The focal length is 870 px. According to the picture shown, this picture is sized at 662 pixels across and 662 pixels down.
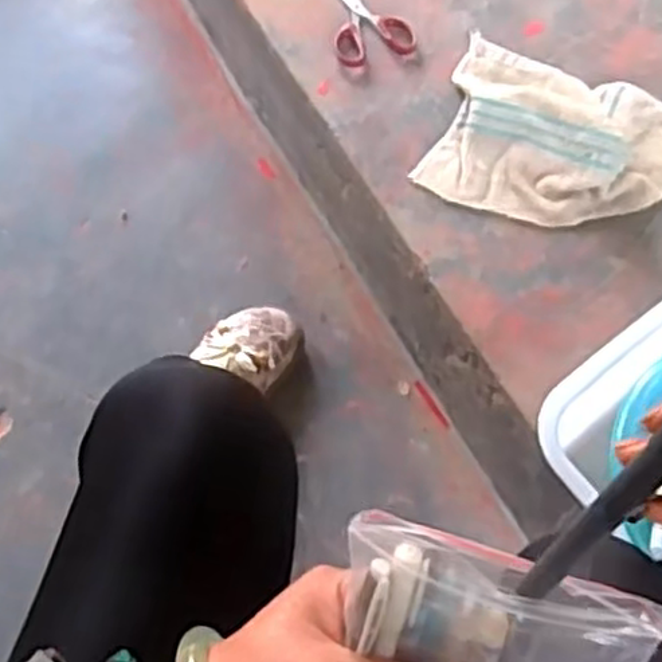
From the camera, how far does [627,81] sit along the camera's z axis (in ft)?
2.92

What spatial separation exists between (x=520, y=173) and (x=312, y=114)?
219 millimetres

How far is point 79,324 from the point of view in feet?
3.13

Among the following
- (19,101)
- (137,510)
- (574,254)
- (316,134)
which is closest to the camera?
(137,510)

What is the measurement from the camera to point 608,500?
29.2cm

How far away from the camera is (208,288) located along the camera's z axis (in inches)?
38.31

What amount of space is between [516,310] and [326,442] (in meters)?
0.26

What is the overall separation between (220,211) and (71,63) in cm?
35.0

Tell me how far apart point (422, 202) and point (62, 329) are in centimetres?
42.0

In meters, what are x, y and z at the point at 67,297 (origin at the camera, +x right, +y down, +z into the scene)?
(-0.297, -0.038, 0.970)

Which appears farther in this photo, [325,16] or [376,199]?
[325,16]

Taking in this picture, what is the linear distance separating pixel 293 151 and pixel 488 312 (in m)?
0.35

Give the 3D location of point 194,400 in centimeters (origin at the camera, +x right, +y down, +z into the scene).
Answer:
(-7.2, 3.6, 45.9)

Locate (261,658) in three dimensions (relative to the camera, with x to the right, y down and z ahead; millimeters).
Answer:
(-28, 127, 347)

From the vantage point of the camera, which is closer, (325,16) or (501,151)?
(501,151)

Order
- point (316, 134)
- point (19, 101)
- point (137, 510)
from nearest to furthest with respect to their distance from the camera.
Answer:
1. point (137, 510)
2. point (316, 134)
3. point (19, 101)

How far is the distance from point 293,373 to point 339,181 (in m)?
0.21

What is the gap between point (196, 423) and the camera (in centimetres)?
45.5

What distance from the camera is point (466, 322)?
0.77m

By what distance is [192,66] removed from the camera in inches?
44.78

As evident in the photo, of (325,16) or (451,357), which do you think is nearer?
(451,357)

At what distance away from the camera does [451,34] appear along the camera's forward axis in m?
0.92

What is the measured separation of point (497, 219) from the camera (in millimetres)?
814
